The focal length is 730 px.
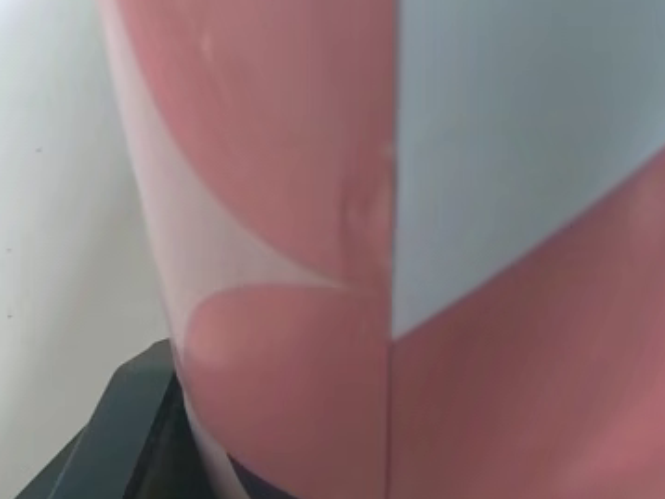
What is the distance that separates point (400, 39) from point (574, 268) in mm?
20

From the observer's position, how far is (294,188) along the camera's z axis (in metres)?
0.053

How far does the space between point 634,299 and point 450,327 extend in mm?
14

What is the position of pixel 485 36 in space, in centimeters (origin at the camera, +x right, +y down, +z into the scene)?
(0.9, -1.3, 4.4)

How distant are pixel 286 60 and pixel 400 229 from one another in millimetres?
13

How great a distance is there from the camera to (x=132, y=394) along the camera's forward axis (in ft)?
0.231

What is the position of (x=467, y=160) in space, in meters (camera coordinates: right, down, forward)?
(0.009, -0.006, 0.048)

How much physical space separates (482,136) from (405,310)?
0.046ft

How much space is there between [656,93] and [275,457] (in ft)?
0.123

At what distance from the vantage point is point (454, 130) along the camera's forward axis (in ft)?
0.154

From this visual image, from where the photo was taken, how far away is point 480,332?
53mm

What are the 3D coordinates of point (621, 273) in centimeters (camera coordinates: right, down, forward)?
(2.1, 0.2, 5.1)

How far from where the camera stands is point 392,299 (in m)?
0.054

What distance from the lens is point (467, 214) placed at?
0.162 feet

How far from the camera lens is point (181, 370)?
65mm

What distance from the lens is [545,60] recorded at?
0.044m

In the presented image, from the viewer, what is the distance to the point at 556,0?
0.043 metres
